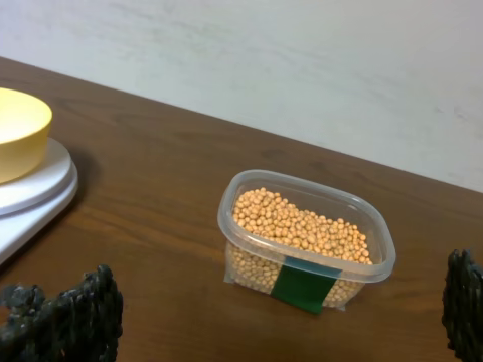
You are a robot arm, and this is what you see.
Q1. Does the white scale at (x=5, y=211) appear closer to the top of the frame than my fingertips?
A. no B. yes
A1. B

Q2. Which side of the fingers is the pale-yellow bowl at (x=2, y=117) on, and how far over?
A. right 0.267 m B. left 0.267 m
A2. B

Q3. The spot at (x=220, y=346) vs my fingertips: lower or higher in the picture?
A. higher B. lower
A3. B

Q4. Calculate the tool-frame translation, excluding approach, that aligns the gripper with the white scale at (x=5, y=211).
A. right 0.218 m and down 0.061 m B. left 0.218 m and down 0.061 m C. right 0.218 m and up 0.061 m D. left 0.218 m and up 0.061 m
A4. B

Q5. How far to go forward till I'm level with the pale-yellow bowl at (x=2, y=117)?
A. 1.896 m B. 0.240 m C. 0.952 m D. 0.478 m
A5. B

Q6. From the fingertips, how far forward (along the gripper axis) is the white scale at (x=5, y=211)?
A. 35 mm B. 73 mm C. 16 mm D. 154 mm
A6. D

